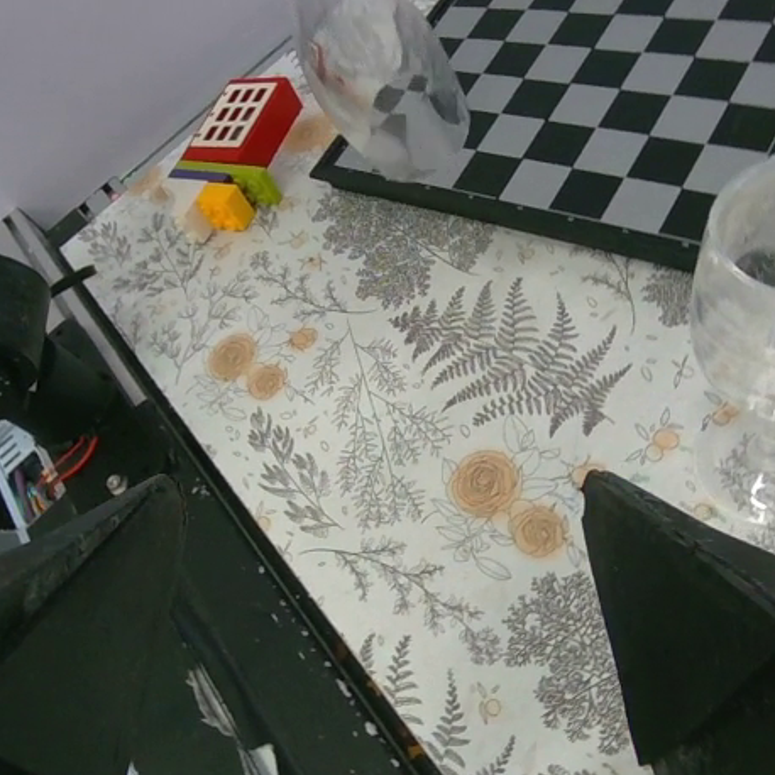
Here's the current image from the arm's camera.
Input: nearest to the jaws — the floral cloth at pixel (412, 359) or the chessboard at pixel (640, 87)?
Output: the floral cloth
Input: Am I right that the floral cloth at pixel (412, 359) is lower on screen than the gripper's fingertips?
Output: no
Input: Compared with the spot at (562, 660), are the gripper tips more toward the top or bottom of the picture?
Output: top
